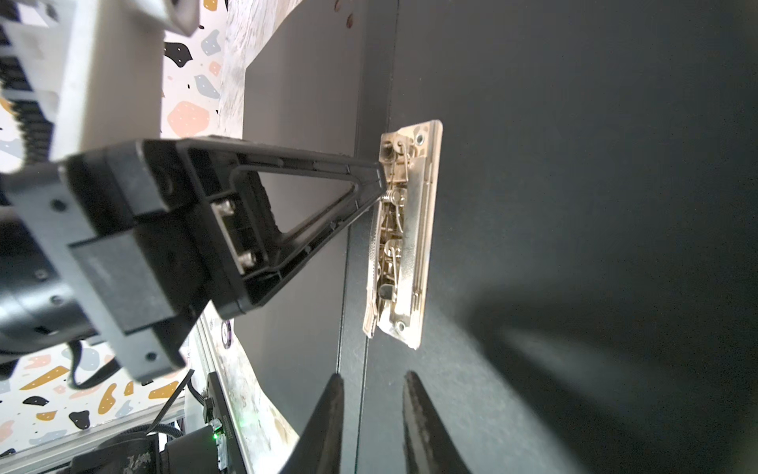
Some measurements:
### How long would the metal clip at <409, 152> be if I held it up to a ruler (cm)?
From one end to the other, the metal clip at <409, 152> is roughly 9.9cm.

